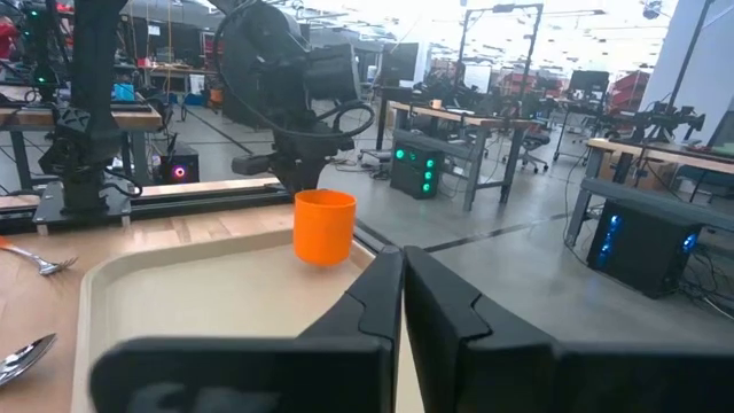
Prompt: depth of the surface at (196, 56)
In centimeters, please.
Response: Looks like 494 centimeters.

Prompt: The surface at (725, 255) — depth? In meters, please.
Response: It's about 2.53 meters away.

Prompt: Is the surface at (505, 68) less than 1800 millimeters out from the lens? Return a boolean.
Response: False

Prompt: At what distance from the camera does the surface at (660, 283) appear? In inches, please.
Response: Looks like 91 inches.

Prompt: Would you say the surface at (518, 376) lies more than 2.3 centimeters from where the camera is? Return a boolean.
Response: True

